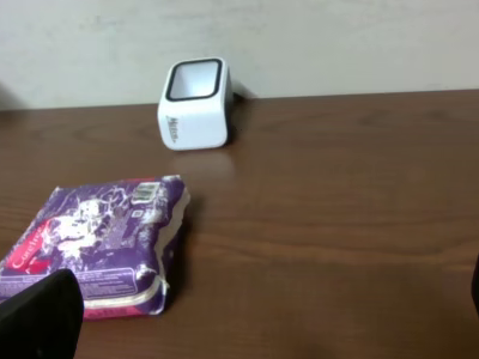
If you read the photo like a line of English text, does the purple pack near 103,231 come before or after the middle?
before
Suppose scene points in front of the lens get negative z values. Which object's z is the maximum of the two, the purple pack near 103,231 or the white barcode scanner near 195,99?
the purple pack
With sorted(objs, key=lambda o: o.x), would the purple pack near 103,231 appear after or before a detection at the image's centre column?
before
